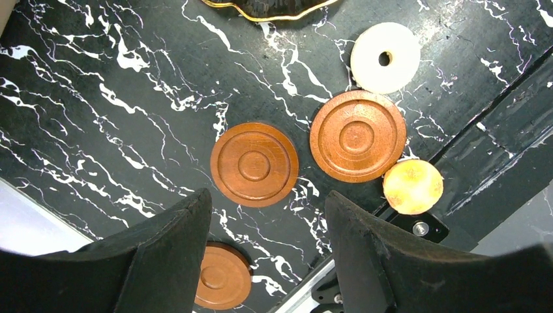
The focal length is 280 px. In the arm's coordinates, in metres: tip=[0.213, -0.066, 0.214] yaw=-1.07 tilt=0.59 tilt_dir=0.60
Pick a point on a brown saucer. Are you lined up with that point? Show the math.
Brown saucer: pixel (358, 135)
Going straight down, the gripper lands at: (279, 127)
Offset right in the image ≈ 0.092 m
Offset up in the image ≈ -0.006 m
Image right, in the arm's axes = (cos(yaw), sin(yaw)) = (cos(-1.07), sin(-1.07)) = (0.480, -0.877)
Image up, in the arm's axes = (-sin(yaw), cos(yaw)) = (0.877, 0.480)
Move = offset right · image right + offset up · image up = 0.092 · (0.480, -0.877) + (-0.006) · (0.877, 0.480) = (0.039, -0.084) m
Target = tip + move = (0.213, -0.066) + (0.039, -0.084) = (0.252, -0.150) m
Distance to move = √(0.039² + (-0.084)²) = 0.093 m
Lined up (within 0.02 m)? 0.093 ≥ 0.02, so no
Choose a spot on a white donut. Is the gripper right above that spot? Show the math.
White donut: pixel (388, 38)
Going straight down, the gripper lands at: (279, 127)
Offset right in the image ≈ 0.109 m
Offset up in the image ≈ 0.097 m
Image right, in the arm's axes = (cos(yaw), sin(yaw)) = (cos(-1.07), sin(-1.07)) = (0.480, -0.877)
Image up, in the arm's axes = (-sin(yaw), cos(yaw)) = (0.877, 0.480)
Move = offset right · image right + offset up · image up = 0.109 · (0.480, -0.877) + 0.097 · (0.877, 0.480) = (0.137, -0.049) m
Target = tip + move = (0.213, -0.066) + (0.137, -0.049) = (0.350, -0.115) m
Distance to move = √(0.137² + (-0.049)²) = 0.145 m
Lined up (within 0.02 m)? 0.145 ≥ 0.02, so no
